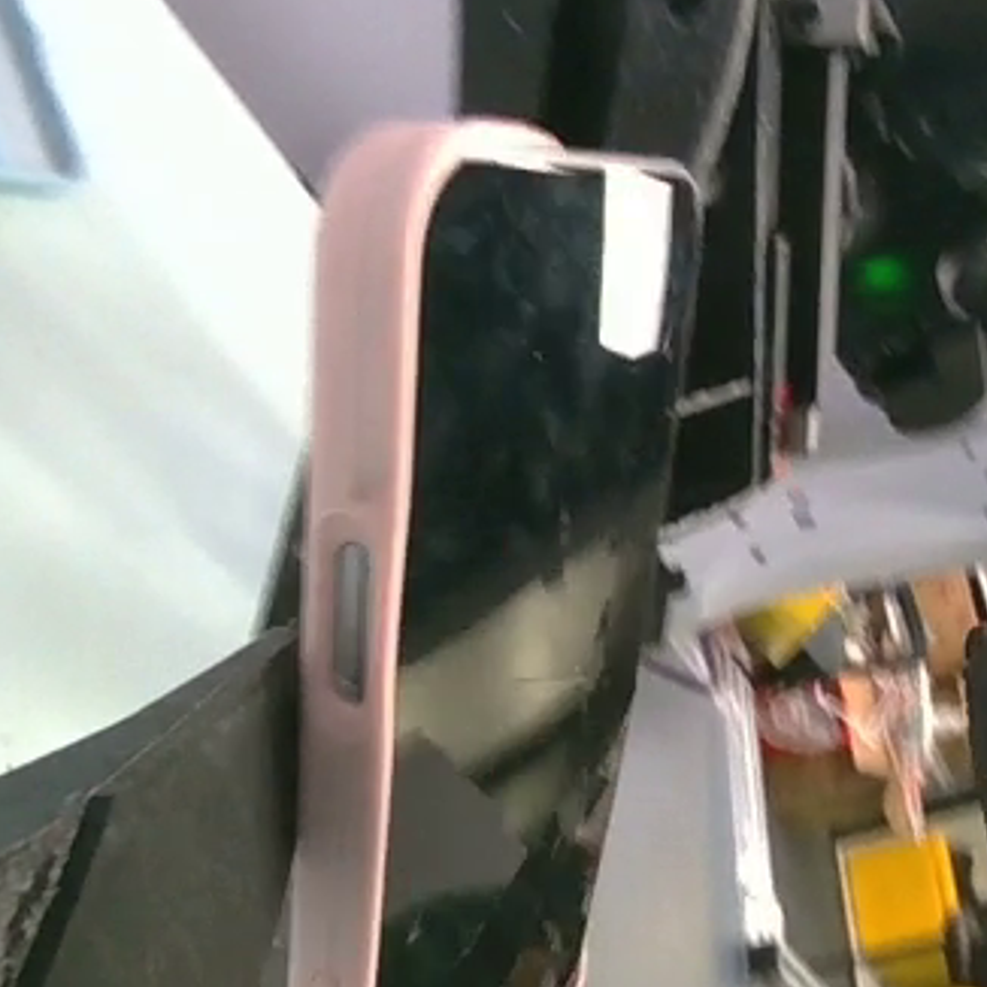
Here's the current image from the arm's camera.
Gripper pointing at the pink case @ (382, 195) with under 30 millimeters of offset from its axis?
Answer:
No.
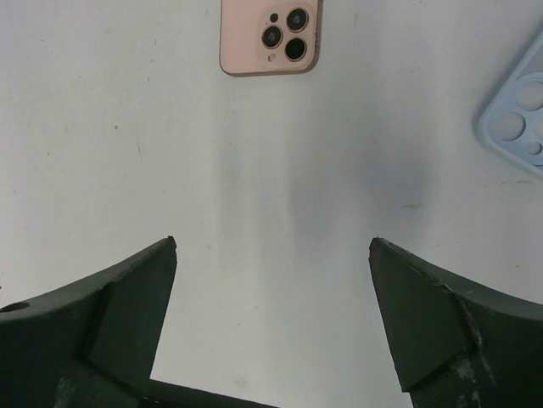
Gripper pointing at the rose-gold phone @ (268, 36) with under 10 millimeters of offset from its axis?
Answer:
No.
